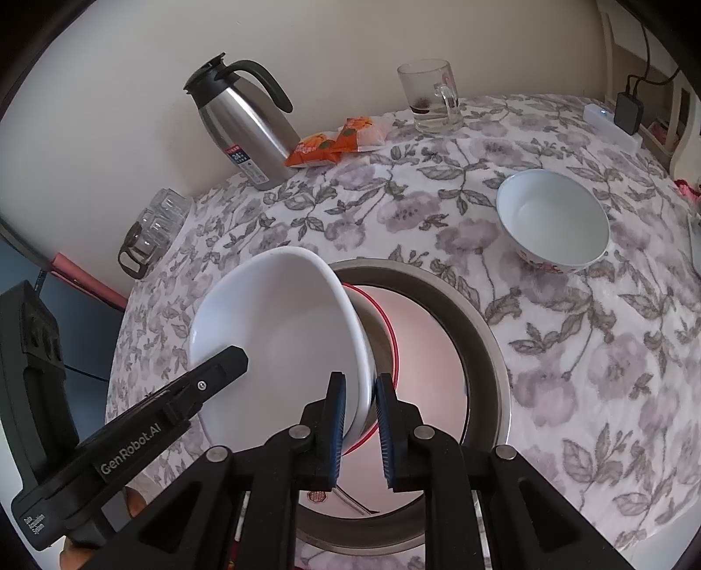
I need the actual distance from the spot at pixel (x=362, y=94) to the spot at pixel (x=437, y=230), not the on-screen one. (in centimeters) Close to 37.4 centimeters.
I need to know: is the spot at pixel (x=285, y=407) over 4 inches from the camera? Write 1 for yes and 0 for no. 1
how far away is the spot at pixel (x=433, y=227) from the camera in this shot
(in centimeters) Somewhere near 28.3 centimeters.
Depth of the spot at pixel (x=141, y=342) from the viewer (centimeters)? About 46.6 centimeters from the camera.
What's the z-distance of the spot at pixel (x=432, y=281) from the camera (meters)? Around 0.191 meters.
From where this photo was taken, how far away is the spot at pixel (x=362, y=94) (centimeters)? It's about 41.3 centimeters away.
